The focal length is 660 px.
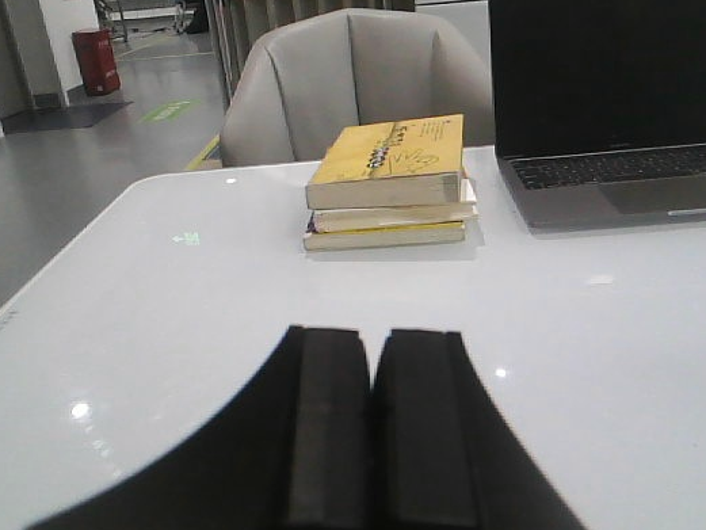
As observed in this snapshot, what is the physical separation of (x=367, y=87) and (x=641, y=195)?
2.020ft

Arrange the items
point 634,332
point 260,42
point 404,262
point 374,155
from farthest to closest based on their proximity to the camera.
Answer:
point 260,42 > point 374,155 > point 404,262 > point 634,332

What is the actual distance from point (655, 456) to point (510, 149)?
1.657 ft

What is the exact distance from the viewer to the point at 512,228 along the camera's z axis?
63.4 centimetres

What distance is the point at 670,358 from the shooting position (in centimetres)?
42.5

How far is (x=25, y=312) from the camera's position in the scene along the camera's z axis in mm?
589

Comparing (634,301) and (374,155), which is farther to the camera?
(374,155)

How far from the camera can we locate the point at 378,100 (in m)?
1.151

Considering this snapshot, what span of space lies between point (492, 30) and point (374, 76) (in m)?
0.407

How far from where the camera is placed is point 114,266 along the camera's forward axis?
660 millimetres

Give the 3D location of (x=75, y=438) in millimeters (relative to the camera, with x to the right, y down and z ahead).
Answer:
(-170, 106, 424)

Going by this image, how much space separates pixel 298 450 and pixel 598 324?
42.6 cm

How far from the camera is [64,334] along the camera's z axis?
0.546 m

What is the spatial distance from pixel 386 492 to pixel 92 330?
0.514 meters

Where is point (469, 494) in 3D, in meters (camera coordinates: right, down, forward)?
(0.013, 0.026, 0.077)

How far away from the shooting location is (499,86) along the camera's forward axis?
30.53 inches

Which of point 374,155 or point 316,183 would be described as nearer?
point 316,183

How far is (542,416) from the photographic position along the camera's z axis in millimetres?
390

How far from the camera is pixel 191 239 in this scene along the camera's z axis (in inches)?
27.57

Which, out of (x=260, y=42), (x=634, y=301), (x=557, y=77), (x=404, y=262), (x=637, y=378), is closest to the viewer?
(x=637, y=378)

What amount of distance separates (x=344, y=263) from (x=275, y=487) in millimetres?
530

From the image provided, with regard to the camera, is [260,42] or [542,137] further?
[260,42]

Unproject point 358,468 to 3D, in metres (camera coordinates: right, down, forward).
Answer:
(0.001, 0.025, 0.082)
